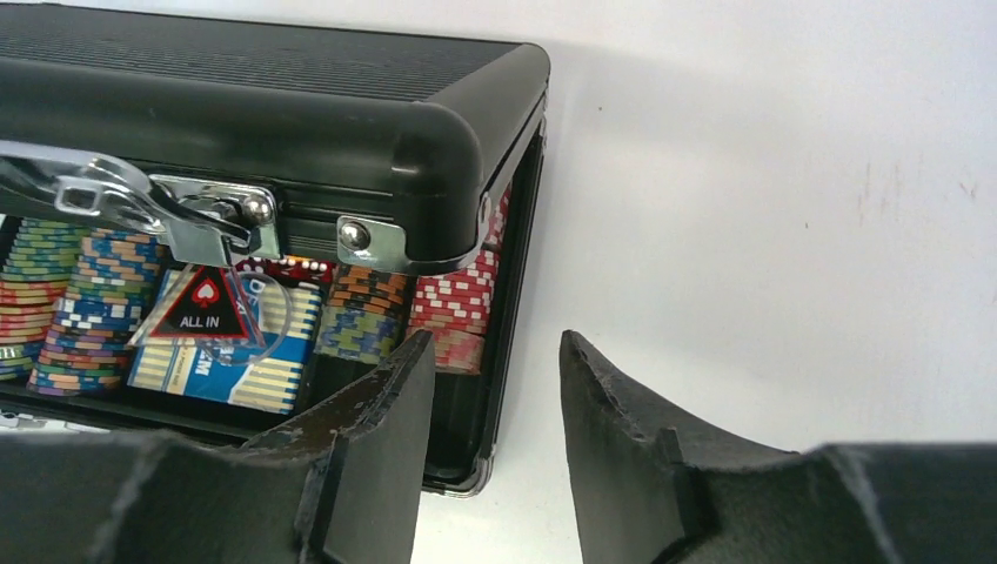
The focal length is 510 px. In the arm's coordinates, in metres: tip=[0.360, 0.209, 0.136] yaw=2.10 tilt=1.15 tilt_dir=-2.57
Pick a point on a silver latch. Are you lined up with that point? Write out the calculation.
Silver latch: pixel (92, 176)
Going straight down, the gripper lands at: (520, 375)
Error right in the picture ~ -0.101 m
Error up in the picture ~ 0.037 m
Picture right, in the arm's axes = (cos(yaw), sin(yaw)) = (cos(2.10), sin(2.10)) = (-0.505, 0.863)
Picture up, in the arm's axes = (-sin(yaw), cos(yaw)) = (-0.863, -0.505)
Move = error right * picture right + error up * picture up = -0.101 * (-0.505, 0.863) + 0.037 * (-0.863, -0.505) = (0.019, -0.106) m
Goal = tip + move = (0.360, 0.209) + (0.019, -0.106) = (0.379, 0.103) m
Length of the move = sqrt(0.019**2 + (-0.106)**2) = 0.108 m
Lined up (within 0.02 m)? 0.108 >= 0.02, so no
